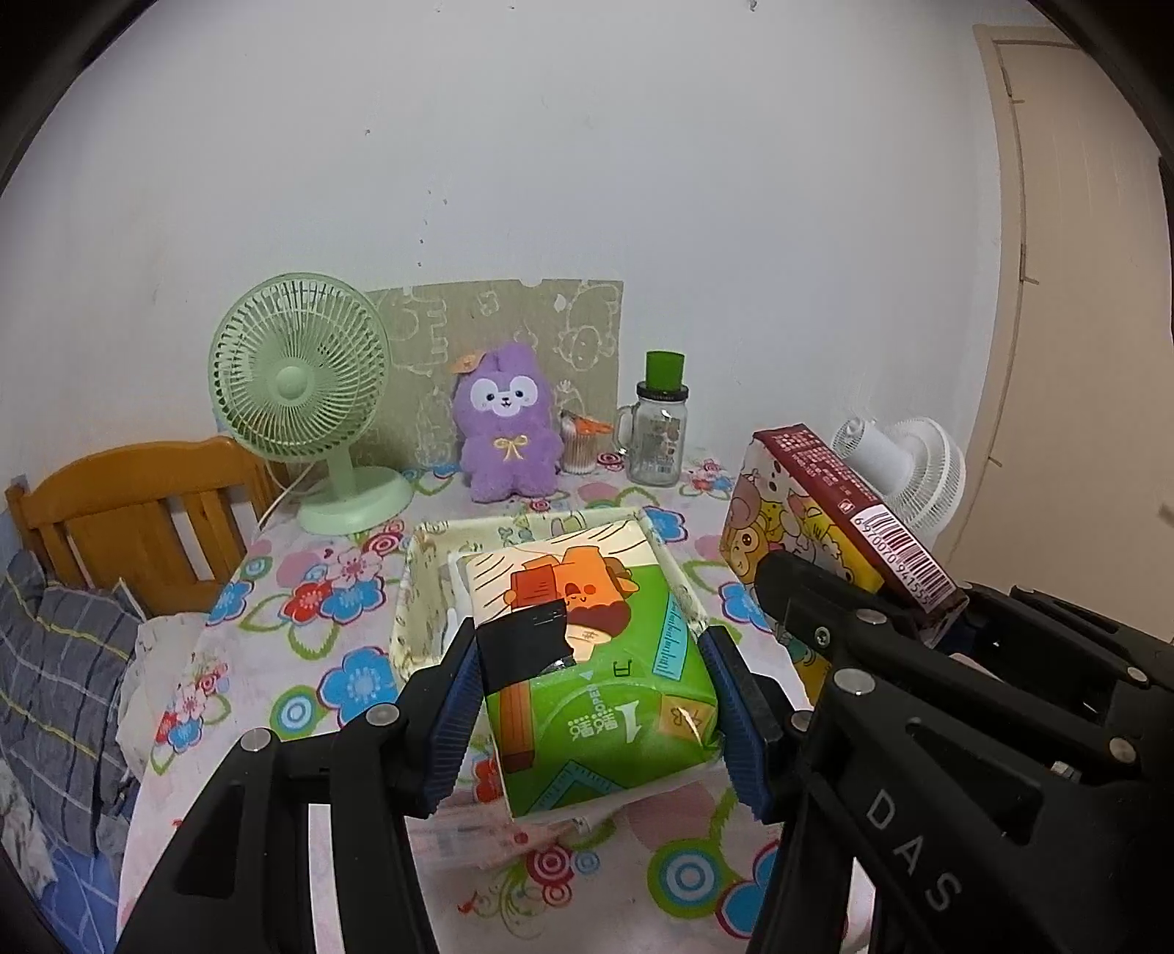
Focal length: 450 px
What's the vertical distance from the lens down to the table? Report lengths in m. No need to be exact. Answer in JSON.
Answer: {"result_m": 0.29}
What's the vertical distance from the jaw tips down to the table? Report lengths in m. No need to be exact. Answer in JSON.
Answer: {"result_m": 0.20}
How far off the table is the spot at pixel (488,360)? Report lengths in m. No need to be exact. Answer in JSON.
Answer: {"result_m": 0.17}
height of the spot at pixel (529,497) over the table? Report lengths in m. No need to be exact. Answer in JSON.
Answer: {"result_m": 0.00}
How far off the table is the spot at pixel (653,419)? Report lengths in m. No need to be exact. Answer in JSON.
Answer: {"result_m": 0.10}
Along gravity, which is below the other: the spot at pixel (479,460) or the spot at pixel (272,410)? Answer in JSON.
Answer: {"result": "spot at pixel (479,460)"}
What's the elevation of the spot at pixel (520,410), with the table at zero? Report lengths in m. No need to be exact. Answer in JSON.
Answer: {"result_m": 0.11}
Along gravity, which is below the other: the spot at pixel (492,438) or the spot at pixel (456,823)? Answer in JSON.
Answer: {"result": "spot at pixel (456,823)"}
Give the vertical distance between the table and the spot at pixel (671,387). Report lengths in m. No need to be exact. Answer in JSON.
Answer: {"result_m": 0.14}
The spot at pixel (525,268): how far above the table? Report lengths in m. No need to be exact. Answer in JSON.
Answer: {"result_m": 0.30}
